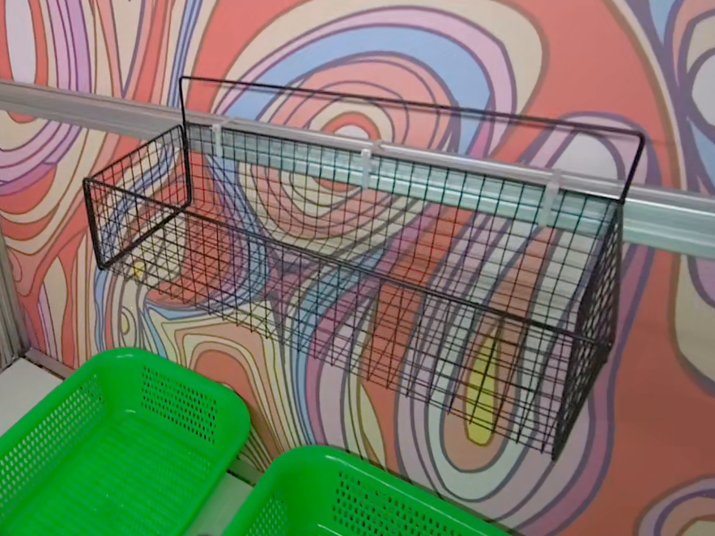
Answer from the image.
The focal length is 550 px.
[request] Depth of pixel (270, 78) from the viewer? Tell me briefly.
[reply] From the lens, pixel (270, 78) is about 53.5 centimetres away.
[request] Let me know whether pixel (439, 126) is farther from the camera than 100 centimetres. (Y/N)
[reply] N
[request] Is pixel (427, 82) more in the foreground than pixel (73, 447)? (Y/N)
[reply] Y
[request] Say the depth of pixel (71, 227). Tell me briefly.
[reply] By my estimate, pixel (71, 227) is 72.1 centimetres from the camera.
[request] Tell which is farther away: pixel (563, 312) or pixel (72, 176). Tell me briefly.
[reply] For pixel (563, 312) versus pixel (72, 176), the deeper object is pixel (72, 176).
